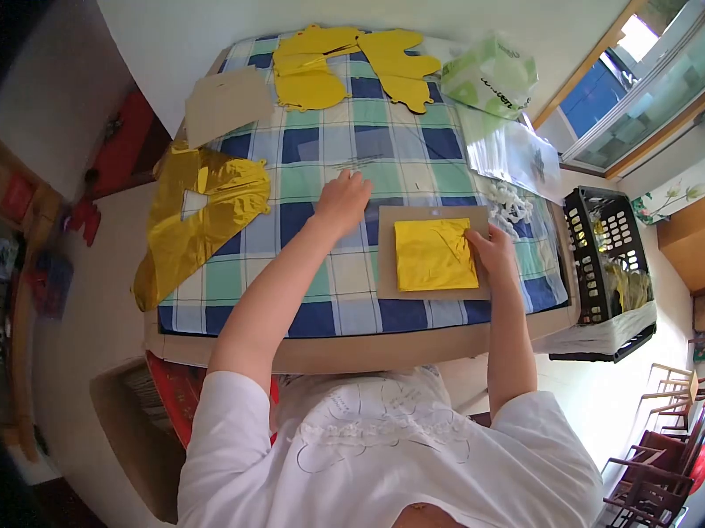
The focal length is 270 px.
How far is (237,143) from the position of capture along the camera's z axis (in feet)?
1.632

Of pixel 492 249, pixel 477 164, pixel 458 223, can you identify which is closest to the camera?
pixel 492 249

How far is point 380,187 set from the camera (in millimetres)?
479

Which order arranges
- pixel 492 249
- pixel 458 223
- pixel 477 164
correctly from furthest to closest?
pixel 477 164 → pixel 458 223 → pixel 492 249

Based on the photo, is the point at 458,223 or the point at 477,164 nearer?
the point at 458,223

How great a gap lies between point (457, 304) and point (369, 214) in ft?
0.713

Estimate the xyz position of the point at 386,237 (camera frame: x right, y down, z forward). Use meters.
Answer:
(0.057, -0.045, 0.455)

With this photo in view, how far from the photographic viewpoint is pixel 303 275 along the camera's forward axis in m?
0.353

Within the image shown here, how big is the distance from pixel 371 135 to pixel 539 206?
0.409m

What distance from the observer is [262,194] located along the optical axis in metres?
0.459

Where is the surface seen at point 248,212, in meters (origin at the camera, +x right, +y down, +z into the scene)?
(-0.187, -0.090, 0.452)

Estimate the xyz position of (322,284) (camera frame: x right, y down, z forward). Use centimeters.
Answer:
(-4.9, 3.3, 43.4)

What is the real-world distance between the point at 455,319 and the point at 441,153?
331 mm

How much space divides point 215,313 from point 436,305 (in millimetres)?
368

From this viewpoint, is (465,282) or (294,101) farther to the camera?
(294,101)

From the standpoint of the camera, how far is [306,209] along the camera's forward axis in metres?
0.470

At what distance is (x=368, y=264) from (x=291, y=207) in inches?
6.65

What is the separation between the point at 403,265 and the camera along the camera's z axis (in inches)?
16.72

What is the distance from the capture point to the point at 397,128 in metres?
0.520

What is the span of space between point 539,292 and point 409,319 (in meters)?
0.288

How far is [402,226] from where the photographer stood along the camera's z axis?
443 mm

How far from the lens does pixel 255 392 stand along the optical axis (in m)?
0.241

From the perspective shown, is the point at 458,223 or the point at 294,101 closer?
the point at 458,223
